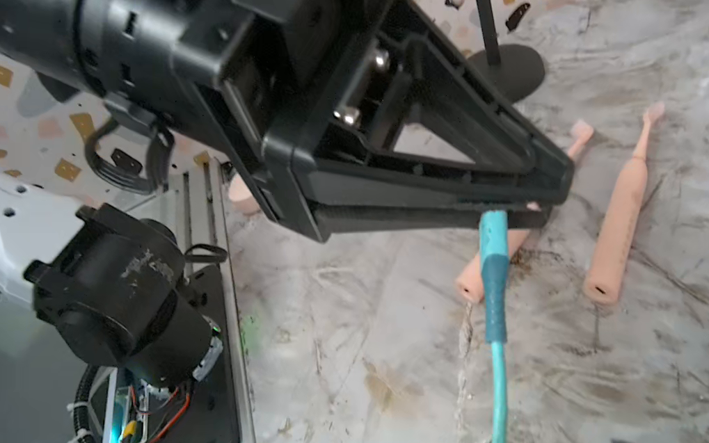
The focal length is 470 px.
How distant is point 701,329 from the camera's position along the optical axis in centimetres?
28.5

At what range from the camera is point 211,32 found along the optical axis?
0.112 m

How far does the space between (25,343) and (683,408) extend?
619mm

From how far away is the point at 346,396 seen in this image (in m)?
0.364

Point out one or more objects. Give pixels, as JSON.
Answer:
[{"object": "teal cable", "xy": [496, 366]}]

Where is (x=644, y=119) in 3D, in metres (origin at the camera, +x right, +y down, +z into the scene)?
(0.275, -0.089, 0.404)

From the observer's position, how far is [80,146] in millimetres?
638

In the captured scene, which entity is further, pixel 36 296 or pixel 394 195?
pixel 36 296

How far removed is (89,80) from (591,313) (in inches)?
12.66

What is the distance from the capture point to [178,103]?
150 mm

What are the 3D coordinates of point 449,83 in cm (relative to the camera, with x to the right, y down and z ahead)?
(3.2, -4.2, 14.7)

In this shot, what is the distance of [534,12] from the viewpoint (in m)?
0.693

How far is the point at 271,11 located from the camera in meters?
0.113

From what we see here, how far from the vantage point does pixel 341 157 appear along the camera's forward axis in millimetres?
132

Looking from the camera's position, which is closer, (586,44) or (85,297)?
(85,297)

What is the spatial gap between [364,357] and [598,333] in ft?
0.584

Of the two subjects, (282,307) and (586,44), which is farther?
(586,44)

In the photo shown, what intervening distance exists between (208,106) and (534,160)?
93mm
